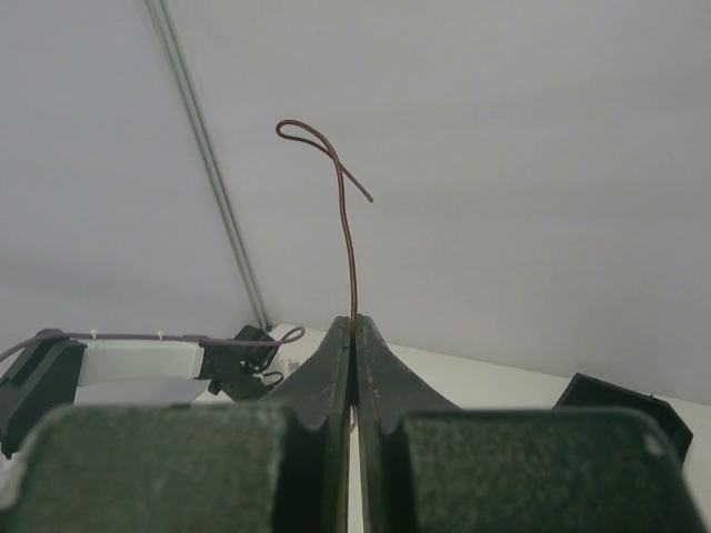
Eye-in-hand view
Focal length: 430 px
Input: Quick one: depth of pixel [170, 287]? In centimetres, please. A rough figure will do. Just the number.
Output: 105
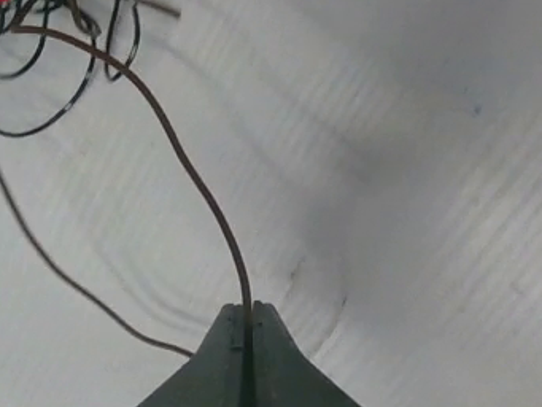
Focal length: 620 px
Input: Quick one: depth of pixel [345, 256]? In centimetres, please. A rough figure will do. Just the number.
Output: 18
